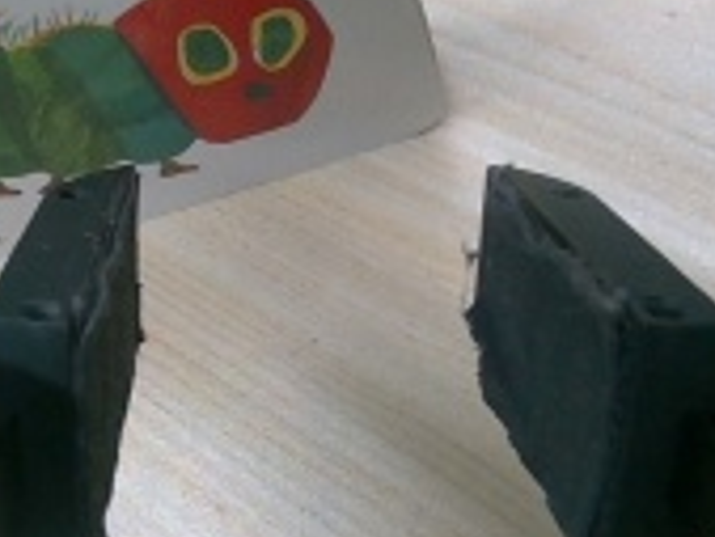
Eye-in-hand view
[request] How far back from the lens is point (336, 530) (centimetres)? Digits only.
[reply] 14.6
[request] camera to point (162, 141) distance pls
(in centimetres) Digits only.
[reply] 14.7
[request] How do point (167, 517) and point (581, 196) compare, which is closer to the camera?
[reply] point (581, 196)
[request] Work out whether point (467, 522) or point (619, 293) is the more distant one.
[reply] point (467, 522)
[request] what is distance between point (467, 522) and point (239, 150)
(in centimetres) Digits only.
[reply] 6.8
